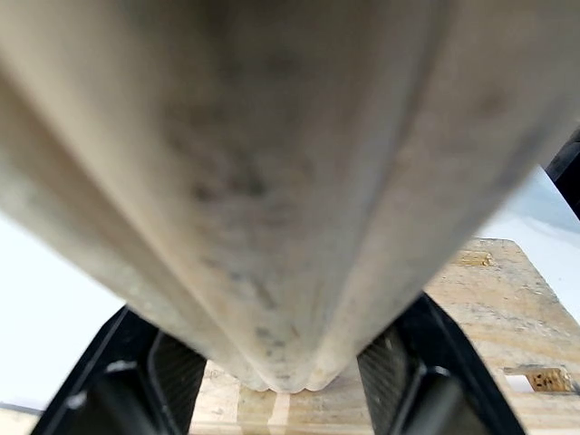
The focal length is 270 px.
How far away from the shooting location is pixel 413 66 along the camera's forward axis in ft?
0.11

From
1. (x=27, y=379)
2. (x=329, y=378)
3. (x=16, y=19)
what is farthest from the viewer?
(x=27, y=379)

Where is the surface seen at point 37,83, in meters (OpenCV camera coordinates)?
(-0.032, -0.019, 0.034)

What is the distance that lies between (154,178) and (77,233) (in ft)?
0.05

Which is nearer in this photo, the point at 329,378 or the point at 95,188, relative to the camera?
the point at 95,188

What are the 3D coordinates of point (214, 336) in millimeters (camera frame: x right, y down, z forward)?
(-18, 24, 64)

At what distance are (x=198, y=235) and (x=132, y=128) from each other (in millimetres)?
17

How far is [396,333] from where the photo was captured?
61 millimetres

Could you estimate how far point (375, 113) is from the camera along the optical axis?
0.03 metres

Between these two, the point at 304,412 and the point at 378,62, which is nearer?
the point at 378,62

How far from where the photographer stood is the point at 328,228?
0.04 meters

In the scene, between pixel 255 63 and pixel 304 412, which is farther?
pixel 304 412

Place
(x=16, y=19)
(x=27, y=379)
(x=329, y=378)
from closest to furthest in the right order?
(x=16, y=19) < (x=329, y=378) < (x=27, y=379)

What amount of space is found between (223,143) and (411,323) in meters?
0.05

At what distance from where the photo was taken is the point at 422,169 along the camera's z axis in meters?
0.04

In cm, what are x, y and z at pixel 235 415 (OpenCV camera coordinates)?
(-2.1, 6.7, 10.1)

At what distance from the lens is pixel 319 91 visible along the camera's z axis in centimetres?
3.2

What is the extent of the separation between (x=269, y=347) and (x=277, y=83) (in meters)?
0.06

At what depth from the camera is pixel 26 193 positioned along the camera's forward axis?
39mm

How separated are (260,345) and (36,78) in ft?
0.20

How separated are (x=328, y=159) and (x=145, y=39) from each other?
0.083 ft

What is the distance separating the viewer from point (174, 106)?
0.03 meters

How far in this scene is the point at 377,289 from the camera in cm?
5.5
